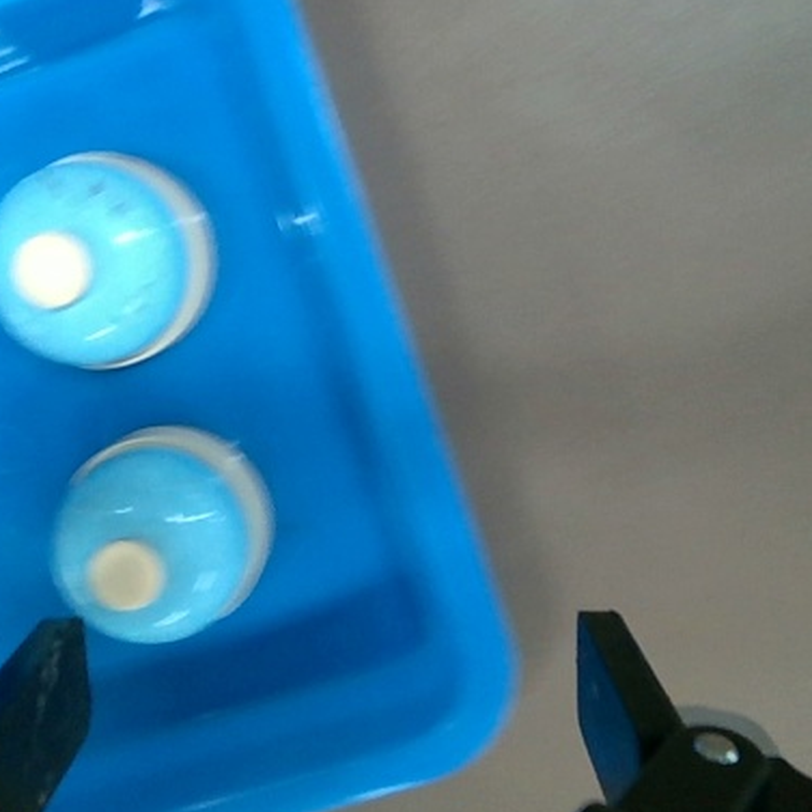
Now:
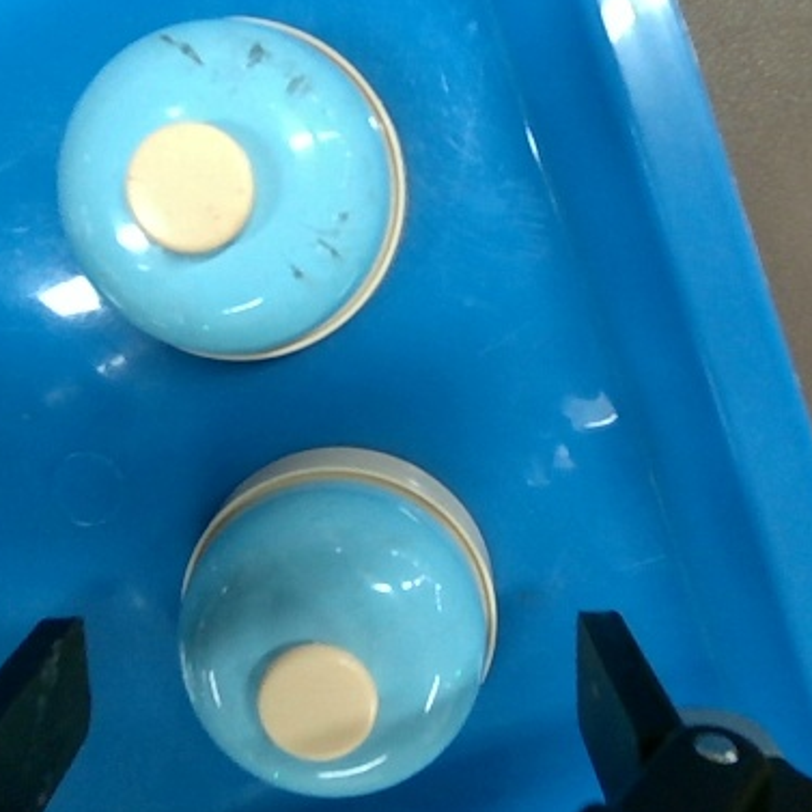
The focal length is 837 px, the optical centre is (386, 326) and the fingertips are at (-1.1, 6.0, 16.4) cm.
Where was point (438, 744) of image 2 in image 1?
[217, 608]
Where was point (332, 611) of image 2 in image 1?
[140, 522]
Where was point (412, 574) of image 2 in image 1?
[192, 501]
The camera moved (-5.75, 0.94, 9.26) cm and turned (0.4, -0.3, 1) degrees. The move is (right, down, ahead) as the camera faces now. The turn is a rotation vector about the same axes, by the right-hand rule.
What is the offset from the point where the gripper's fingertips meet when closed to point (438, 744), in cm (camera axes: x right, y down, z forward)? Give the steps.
Match in image 1: (217, 608)
Lens distortion: small
Without the rotation = (217, 608) rotated by (-0.4, 0.3, -1) degrees = (226, 617)
Shift in x = 226 - 438 = -212 px
Pixels from centre = 226 - 386 = -160 px
Depth = (focal length · move right - pixels from centre · move ahead) / shift = (837 · (-5.75) - (-160) · 9.26) / (-212) = (-4812.75 - (-1481.6)) / (-212) = -3331.15 / (-212) = 15.7 cm
Right of the camera = (x - centre x) · depth / focal length = (438 - 386) · 15.7 / 837 = 1.0 cm
Down from the camera = (y - centre y) · depth / focal length = (744 - 326) · 15.7 / 837 = 7.8 cm
From the fingertips = (right, down, depth) - fingertips = (1.0, 7.8, 15.7) - (-1.1, 6.0, 16.4) = (2.1, 1.8, -0.7) cm
Between the fingers? no
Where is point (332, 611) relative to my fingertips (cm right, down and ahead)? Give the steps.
Match in image 1: (140, 522)
Lens distortion: small
Without the rotation = (140, 522) rotated by (-0.4, 0.3, -1) degrees = (148, 532)
Shift in x = 148 - 332 = -184 px
Pixels from centre = 148 - 386 = -238 px
Depth = (focal length · move right - pixels from centre · move ahead) / shift = (837 · (-5.75) - (-238) · 9.26) / (-184) = (-4812.75 - (-2203.88)) / (-184) = -2608.87 / (-184) = 14.2 cm
Right of the camera = (x - centre x) · depth / focal length = (332 - 386) · 14.2 / 837 = -0.9 cm
Down from the camera = (y - centre y) · depth / focal length = (611 - 326) · 14.2 / 837 = 4.8 cm
From the fingertips = (right, down, depth) - fingertips = (-0.9, 4.8, 14.2) - (-1.1, 6.0, 16.4) = (0.2, -1.2, -2.2) cm
Between the fingers? maybe
